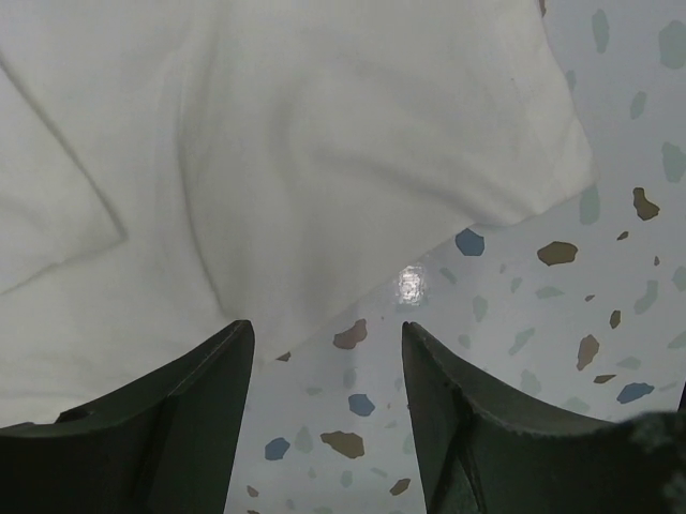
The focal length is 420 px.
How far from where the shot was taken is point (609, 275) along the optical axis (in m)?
0.21

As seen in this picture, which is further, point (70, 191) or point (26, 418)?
point (26, 418)

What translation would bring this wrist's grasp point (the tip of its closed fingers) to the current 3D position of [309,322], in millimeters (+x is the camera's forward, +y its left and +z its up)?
(53, 11, -6)

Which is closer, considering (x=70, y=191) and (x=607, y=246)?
(x=70, y=191)

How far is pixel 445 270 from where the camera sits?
20.0cm

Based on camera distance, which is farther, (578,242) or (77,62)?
(578,242)

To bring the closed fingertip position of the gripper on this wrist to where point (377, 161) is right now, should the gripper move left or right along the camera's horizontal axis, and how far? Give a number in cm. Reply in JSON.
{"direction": "right", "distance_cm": 2.0}

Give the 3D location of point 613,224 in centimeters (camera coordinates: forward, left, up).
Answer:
(20.2, -12.9, 1.8)

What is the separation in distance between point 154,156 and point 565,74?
178 millimetres

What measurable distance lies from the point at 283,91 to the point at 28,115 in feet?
0.33

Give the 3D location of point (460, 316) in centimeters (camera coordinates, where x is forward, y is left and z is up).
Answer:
(20.8, -5.5, -2.8)

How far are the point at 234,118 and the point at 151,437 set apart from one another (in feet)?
0.44

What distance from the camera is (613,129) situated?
0.19 metres

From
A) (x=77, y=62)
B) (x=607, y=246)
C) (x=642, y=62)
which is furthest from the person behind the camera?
(x=607, y=246)

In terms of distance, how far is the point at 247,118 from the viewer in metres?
0.17

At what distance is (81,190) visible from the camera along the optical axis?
0.17 metres

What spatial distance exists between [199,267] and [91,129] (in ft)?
0.23

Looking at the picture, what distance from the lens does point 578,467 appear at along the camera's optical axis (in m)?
0.04

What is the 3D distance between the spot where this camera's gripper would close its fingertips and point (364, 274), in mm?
54

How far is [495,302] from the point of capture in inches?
8.19

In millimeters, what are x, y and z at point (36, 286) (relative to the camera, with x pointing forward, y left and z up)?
(181, 137, -11)

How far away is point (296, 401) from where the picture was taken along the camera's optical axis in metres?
0.21

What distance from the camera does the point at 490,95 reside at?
17.8 cm

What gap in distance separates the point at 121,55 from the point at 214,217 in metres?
0.07

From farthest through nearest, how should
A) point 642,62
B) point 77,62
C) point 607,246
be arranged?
point 607,246
point 642,62
point 77,62

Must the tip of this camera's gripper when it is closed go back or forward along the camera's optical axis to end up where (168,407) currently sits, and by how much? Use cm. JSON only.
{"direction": "back", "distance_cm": 7.1}

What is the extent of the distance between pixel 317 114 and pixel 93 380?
162mm
